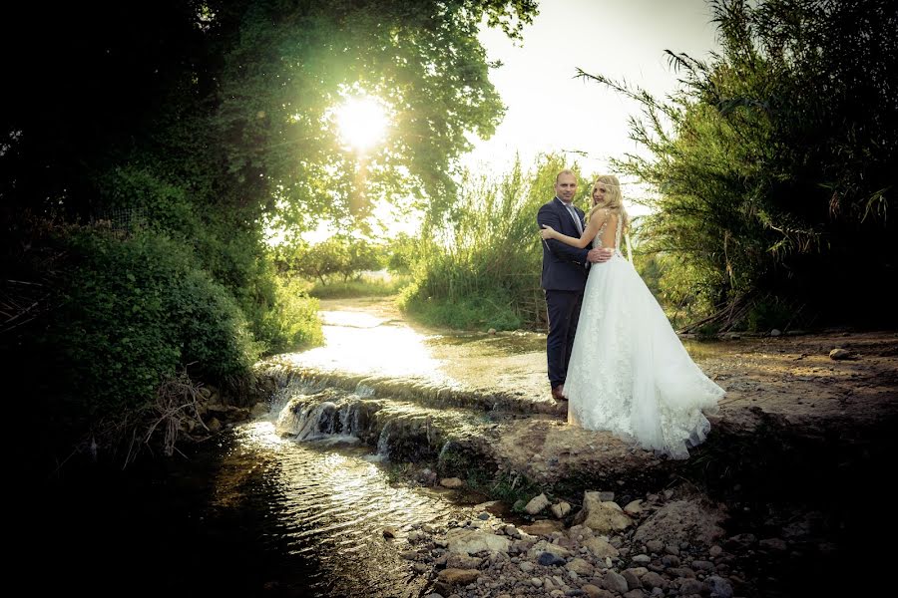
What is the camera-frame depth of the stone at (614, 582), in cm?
306.6
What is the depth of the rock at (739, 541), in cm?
330.5
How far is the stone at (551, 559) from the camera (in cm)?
335.7
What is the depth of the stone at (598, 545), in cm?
345.7
